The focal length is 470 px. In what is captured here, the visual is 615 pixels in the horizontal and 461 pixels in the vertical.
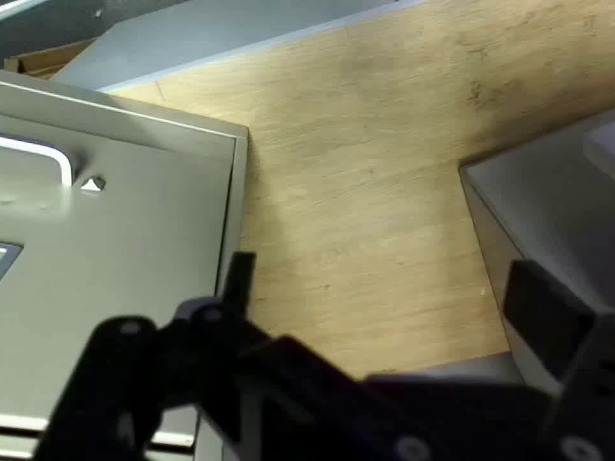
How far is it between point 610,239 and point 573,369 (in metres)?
0.52

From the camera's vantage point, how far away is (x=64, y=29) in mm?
1133

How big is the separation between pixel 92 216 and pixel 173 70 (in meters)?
0.28

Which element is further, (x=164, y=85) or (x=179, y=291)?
(x=164, y=85)

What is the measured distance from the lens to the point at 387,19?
0.57m

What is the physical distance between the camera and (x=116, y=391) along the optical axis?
3.55 inches

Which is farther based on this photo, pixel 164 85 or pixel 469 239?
pixel 469 239

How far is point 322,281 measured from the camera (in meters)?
0.82

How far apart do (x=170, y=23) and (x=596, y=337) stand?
76.4 centimetres

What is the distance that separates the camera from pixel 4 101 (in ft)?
1.61

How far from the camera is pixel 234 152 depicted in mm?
559

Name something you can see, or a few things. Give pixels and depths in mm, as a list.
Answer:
- white cabinet [562, 205]: 582 mm

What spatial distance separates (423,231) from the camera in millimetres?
771

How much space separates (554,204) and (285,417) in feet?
1.94

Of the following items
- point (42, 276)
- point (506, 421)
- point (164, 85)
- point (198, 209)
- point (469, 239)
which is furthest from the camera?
point (469, 239)

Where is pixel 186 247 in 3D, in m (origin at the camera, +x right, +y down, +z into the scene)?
(-0.099, 0.014, 0.379)

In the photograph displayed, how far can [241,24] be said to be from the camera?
646 mm

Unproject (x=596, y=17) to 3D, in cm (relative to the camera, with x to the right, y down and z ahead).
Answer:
(35.2, -26.1, 59.4)
